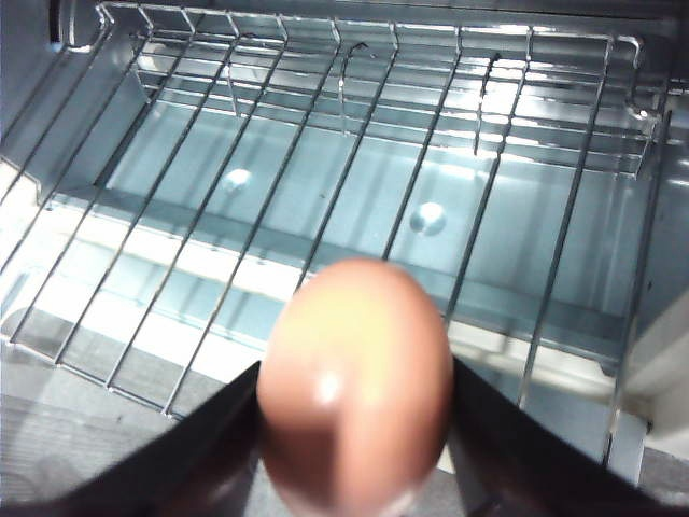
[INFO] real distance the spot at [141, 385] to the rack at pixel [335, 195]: 13.0 cm
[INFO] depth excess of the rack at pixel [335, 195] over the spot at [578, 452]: 14.3 cm
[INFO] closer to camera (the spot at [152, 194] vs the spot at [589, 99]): The spot at [589, 99]
